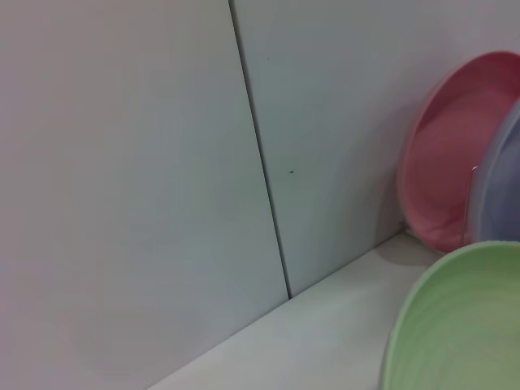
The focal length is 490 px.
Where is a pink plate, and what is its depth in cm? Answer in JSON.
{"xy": [444, 179], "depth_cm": 51.4}
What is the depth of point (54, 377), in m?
0.385
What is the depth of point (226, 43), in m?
0.359
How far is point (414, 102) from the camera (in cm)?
49.7
